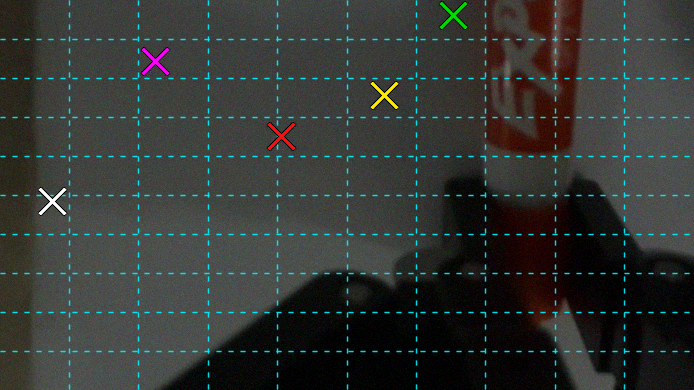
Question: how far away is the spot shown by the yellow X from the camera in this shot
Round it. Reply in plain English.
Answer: Somewhere near 16 cm.

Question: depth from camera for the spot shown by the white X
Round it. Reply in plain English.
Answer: Depth: 17 cm.

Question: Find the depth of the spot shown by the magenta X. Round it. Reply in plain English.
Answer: Depth: 16 cm.

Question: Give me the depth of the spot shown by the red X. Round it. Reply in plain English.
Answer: About 17 cm from the camera.

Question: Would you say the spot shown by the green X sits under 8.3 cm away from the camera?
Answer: no

